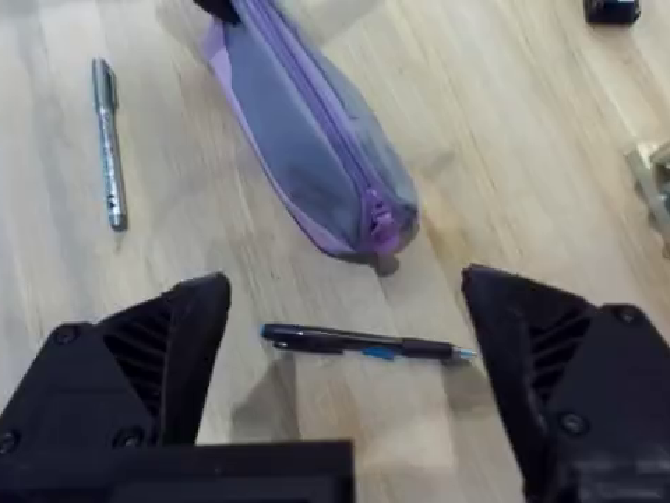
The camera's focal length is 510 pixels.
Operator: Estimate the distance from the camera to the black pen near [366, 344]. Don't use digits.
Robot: Three hundred forty-two millimetres
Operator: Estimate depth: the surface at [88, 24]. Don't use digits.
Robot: Four hundred twenty-one millimetres
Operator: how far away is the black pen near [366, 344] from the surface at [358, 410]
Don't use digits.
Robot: Forty-three millimetres
